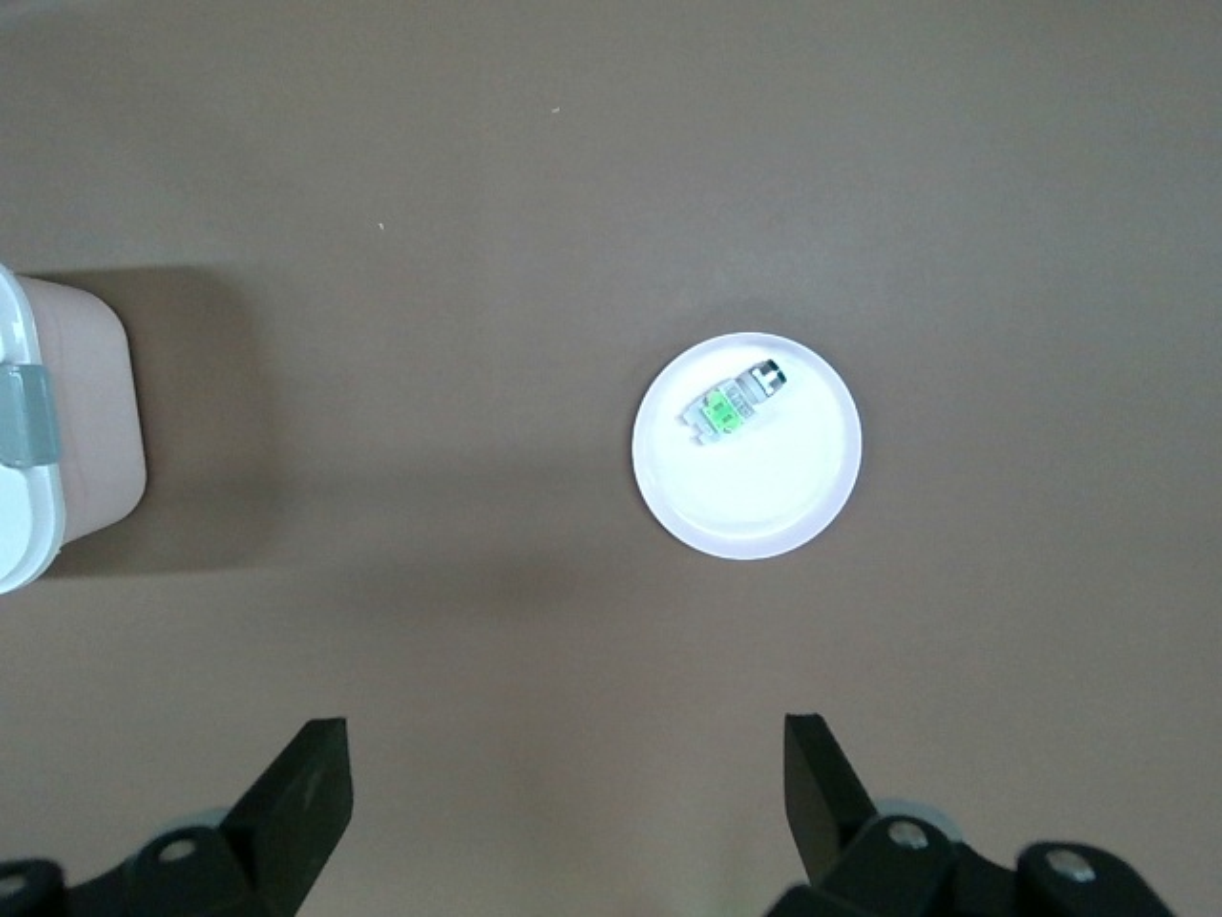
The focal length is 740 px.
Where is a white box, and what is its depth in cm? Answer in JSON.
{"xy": [56, 419], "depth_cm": 48.5}
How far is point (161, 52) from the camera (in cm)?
58.1
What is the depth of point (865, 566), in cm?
62.3
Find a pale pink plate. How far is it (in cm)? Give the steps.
Position in the image: (755, 505)
Edge pixels: (665, 528), (827, 366)
Size in the image = sqrt((827 - 665)^2 + (528 - 366)^2) = 229 px
Actual size ≈ 18.4 cm
Depth = focal length * actual size / size in the image = 740 * 18.4 / 229 = 59.5 cm
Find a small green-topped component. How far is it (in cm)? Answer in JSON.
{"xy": [728, 407], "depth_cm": 57.9}
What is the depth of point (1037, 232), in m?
0.582
